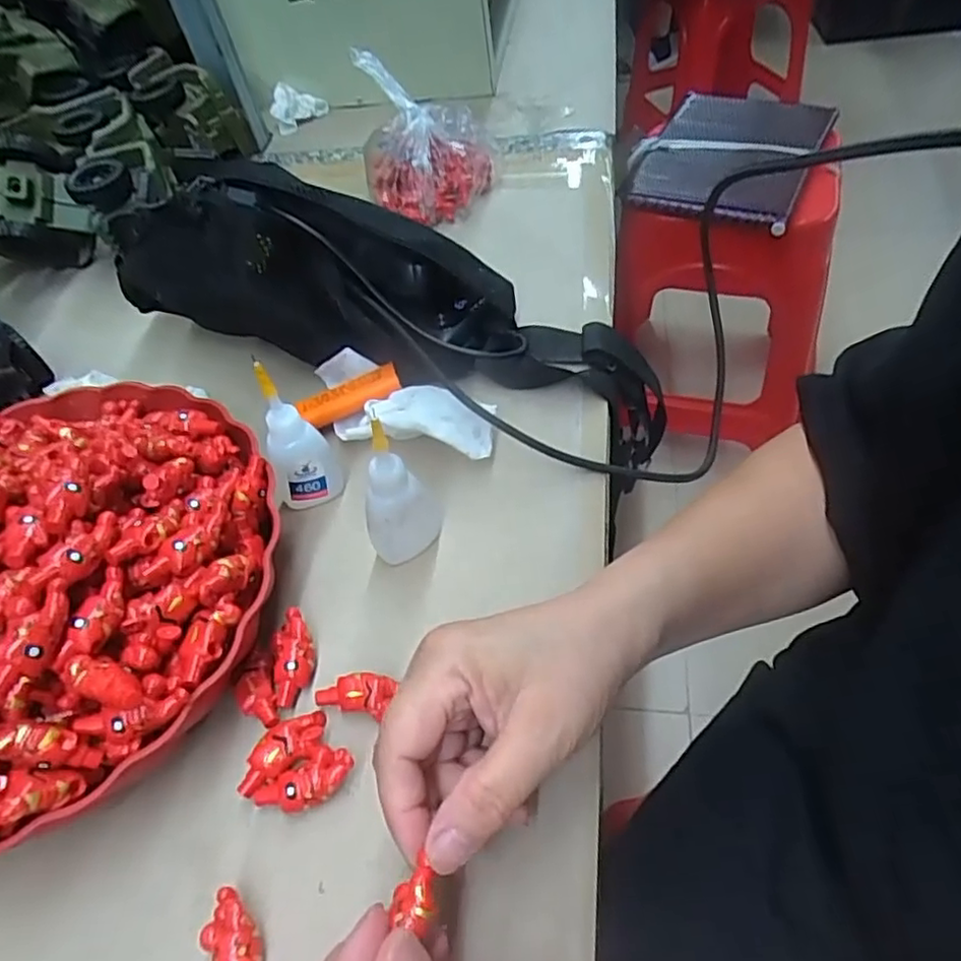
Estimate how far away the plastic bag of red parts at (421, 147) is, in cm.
53.0
